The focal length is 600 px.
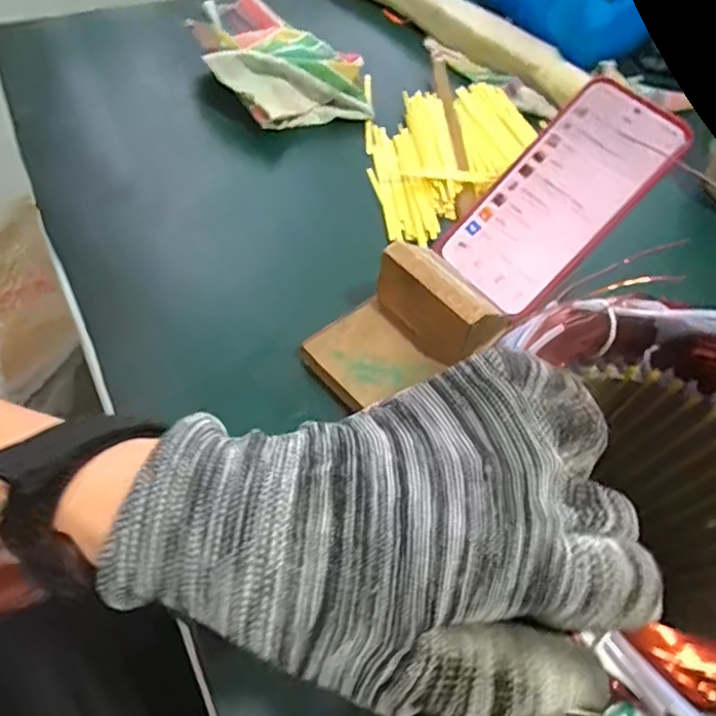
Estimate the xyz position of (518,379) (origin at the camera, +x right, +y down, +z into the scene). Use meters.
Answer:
(0.047, 0.006, 0.175)

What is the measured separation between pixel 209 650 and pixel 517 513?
21.1 cm

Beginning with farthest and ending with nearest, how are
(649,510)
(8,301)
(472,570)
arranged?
(8,301), (649,510), (472,570)

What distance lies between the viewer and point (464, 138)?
51.9 centimetres

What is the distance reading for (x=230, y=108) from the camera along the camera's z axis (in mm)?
514

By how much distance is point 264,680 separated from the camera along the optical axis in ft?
0.955

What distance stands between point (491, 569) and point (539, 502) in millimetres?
23

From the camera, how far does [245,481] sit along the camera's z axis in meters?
0.159

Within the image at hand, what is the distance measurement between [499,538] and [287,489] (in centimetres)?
5.5

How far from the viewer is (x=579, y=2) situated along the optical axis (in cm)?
57.7

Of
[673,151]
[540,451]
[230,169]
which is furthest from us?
[230,169]

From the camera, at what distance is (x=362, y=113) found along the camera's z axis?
0.533 metres

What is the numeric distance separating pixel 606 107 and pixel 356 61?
23.1 centimetres

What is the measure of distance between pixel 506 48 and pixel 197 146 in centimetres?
35.1

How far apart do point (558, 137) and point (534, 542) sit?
336 mm

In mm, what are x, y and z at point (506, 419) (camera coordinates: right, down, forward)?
(42, 17, 169)

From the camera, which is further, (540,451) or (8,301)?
(8,301)

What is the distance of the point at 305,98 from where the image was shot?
0.517 meters

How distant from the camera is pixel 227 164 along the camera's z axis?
0.501 meters

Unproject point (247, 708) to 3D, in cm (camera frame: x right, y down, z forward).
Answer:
(-5.3, 16.9, 28.8)

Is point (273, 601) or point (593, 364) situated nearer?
point (273, 601)

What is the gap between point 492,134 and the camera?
526 millimetres

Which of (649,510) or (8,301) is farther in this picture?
(8,301)
